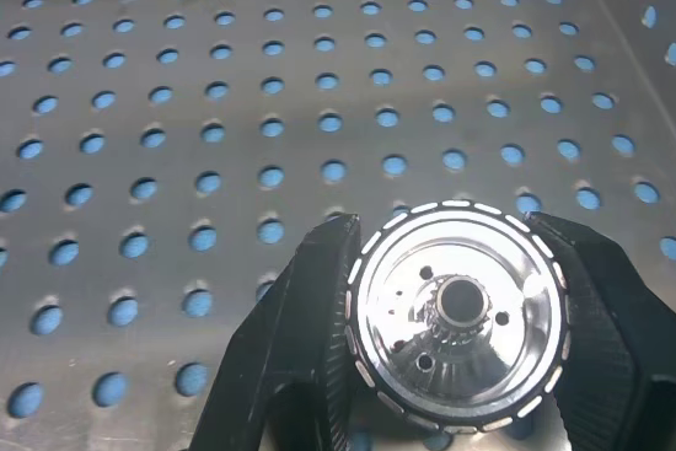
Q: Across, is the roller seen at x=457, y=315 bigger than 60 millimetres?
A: No
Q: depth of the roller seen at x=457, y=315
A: 3.3 inches
